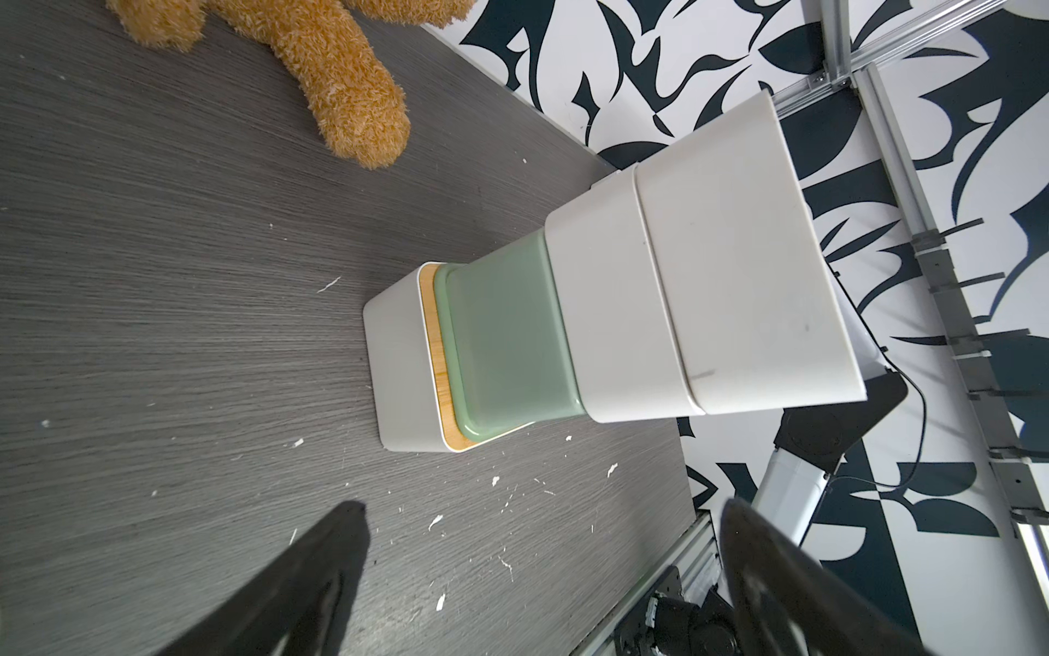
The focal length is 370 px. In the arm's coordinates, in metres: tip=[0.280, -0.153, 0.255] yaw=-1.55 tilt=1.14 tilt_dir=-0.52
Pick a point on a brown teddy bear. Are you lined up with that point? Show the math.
Brown teddy bear: pixel (311, 33)
Where the gripper would land if it went straight down: (264, 507)
Offset right in the image ≈ -0.067 m (measured in the arm's xy plane; from this camera angle, the point appears right of the landing spot)
Offset up in the image ≈ 0.294 m
Image right, in the arm's axes = (cos(yaw), sin(yaw)) = (cos(-1.55), sin(-1.55)) = (0.021, -1.000)
Image up, in the arm's axes = (-sin(yaw), cos(yaw)) = (1.000, 0.021)
Move = offset right · image right + offset up · image up = -0.067 · (0.021, -1.000) + 0.294 · (1.000, 0.021) = (0.293, 0.073) m
Goal = tip + move = (0.280, -0.153) + (0.293, 0.073) = (0.573, -0.080) m
Distance to move = √(0.293² + 0.073²) = 0.302 m
Lined up (within 0.02 m)? 0.302 ≥ 0.02, so no
